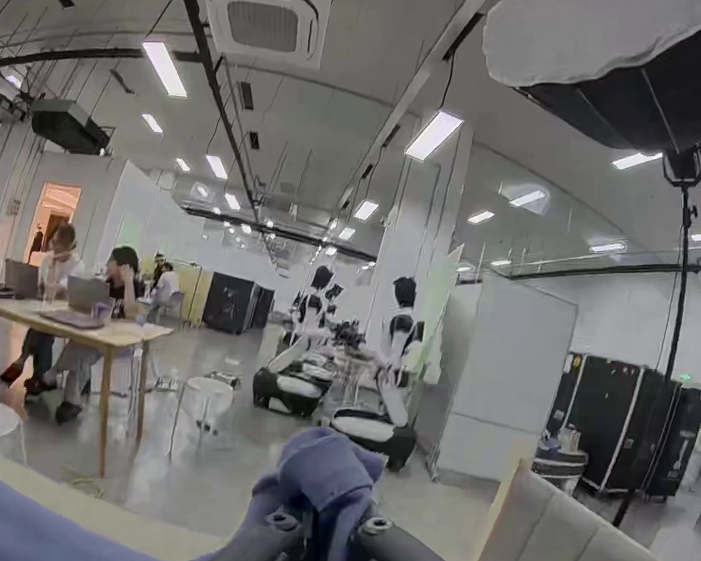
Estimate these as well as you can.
please estimate depth for point [216, 158] -> It's 6.80 m away.
Give me the direct distance from point [270, 282] to point [442, 386]. -> My estimate is 5.89 m.
Figure out the depth difference between point [338, 70] and the closer point [442, 386] -> Around 2.28 m deeper.
Point [605, 491] from point [338, 70], distance? -> Estimated: 6.92 m.
I'm wondering how far point [216, 158] is from point [544, 197]. -> About 6.96 m.
Is it the case that point [270, 282] lies farther from the camera than point [605, 491]? (yes/no) -> yes
Next: depth of point [544, 197] minus depth of point [453, 78]. -> Estimated 2.15 m.
